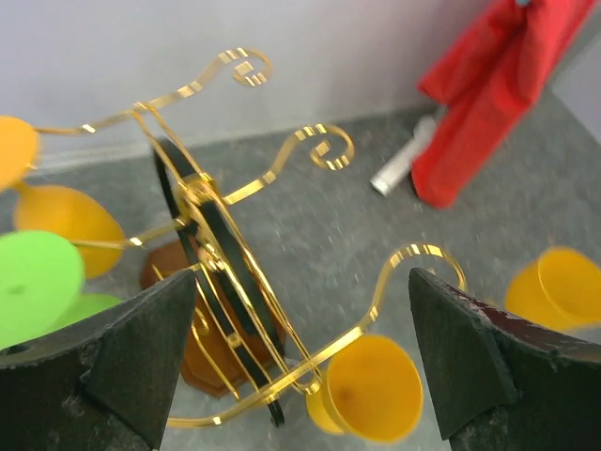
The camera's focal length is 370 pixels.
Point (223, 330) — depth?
The camera is 44.3 centimeters from point (223, 330).
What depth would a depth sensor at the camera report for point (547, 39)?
Somewhere near 33.5 centimeters.
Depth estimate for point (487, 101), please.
I'd estimate 42.6 centimeters.
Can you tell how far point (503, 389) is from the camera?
7.7 centimeters.
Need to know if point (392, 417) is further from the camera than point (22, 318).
Yes.
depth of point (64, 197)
About 33.6 centimeters.
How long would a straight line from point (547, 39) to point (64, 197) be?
They're about 47.1 centimeters apart.
